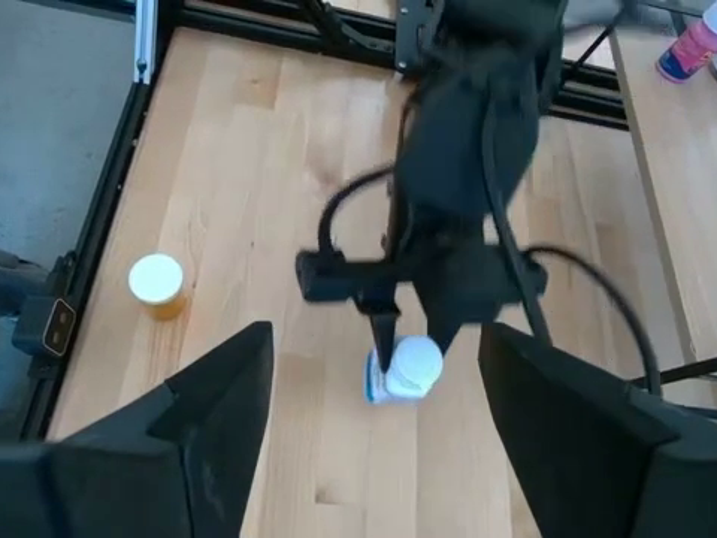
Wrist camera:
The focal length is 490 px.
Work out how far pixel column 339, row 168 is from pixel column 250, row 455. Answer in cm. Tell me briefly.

Measured point to point, pixel column 339, row 168 and pixel column 250, row 455 are 51.8 cm apart.

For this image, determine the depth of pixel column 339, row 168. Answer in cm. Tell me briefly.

Along the camera's viewing axis, pixel column 339, row 168 is 58.5 cm out.

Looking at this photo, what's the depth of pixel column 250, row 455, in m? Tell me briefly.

Along the camera's viewing axis, pixel column 250, row 455 is 0.092 m out.

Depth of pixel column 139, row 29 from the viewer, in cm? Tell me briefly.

The z-distance from the camera to pixel column 139, row 29 is 54.2 cm.

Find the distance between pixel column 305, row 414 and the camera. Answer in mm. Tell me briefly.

Relative to the camera, pixel column 305, row 414 sits at a depth of 459 mm.

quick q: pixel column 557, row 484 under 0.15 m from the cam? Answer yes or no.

Yes

